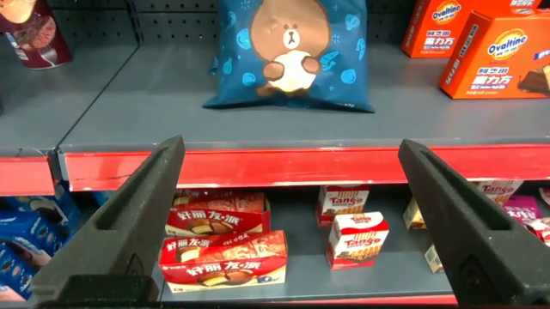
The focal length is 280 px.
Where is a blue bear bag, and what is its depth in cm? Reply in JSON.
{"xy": [289, 63], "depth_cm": 30.4}
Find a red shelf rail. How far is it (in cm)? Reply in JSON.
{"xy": [253, 167], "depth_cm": 30.2}
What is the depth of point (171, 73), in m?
0.420
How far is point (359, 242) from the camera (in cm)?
56.4
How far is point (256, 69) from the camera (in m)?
0.302
